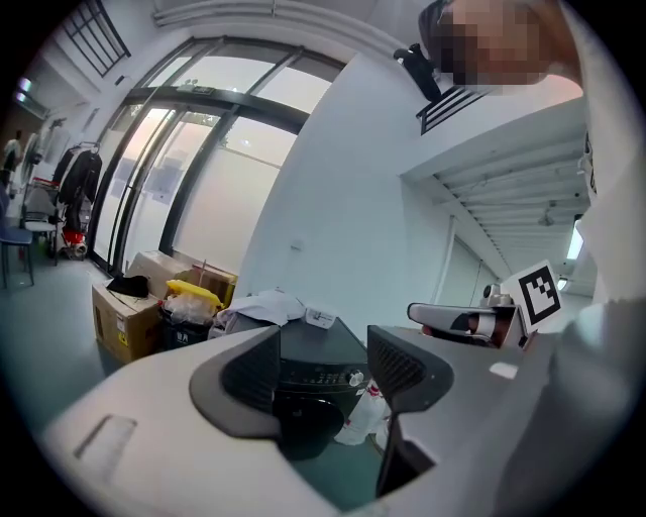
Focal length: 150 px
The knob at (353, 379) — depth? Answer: 437 millimetres
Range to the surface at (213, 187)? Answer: 1248 millimetres
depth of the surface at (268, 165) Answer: 1399 millimetres
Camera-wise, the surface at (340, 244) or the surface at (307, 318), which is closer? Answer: the surface at (307, 318)
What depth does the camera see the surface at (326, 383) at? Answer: 415 millimetres
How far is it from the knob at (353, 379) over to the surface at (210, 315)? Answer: 938 millimetres
